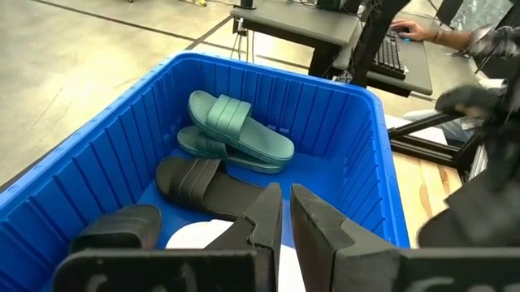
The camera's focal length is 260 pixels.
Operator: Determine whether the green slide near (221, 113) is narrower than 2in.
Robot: nope
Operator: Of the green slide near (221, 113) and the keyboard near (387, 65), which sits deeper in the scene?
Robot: the keyboard
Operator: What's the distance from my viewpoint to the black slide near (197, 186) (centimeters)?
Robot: about 47.7cm
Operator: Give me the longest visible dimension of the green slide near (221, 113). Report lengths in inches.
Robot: about 9.9in
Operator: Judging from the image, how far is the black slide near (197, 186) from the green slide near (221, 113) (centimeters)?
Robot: about 16.0cm
